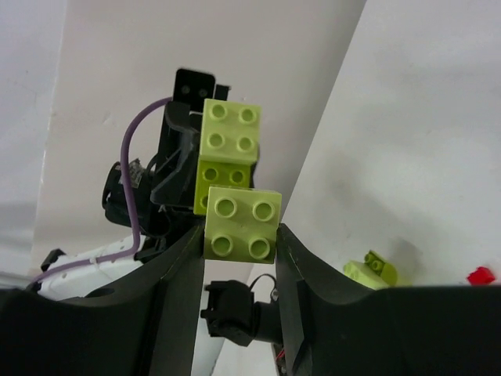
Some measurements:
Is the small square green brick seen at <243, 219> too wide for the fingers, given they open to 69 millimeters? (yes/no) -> no
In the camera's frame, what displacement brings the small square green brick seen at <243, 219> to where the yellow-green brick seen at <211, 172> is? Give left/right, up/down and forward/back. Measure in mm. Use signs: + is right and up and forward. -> (-17, 22, 30)
